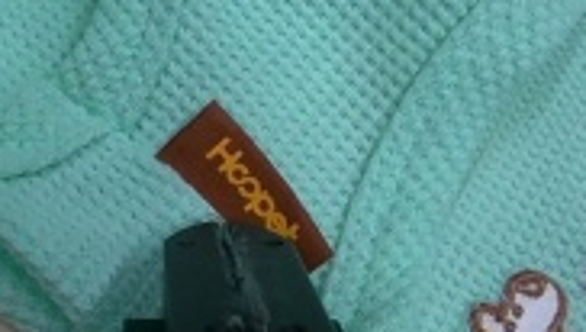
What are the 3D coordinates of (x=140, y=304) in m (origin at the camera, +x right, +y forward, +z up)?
(-0.021, 0.091, -0.019)

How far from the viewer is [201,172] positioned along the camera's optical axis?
10.8cm

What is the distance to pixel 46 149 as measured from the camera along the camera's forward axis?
102mm

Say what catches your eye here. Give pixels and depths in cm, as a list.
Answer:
- brown label (243, 182): 11.3 cm

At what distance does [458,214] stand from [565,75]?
38 millimetres

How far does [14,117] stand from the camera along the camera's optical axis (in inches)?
4.45

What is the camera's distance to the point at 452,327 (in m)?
0.12

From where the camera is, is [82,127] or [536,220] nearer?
[82,127]

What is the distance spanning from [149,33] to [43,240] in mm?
41

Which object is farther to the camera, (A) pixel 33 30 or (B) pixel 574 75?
(B) pixel 574 75

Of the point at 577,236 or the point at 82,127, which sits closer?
the point at 82,127

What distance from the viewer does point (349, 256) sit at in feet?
0.39

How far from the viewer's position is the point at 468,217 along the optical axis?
0.13 metres

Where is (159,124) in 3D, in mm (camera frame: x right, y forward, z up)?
(-23, 118, 7)

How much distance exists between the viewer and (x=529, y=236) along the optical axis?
0.432ft

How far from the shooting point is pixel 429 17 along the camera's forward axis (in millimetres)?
132

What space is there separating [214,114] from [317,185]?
0.070ft

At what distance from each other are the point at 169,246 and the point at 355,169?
43 mm
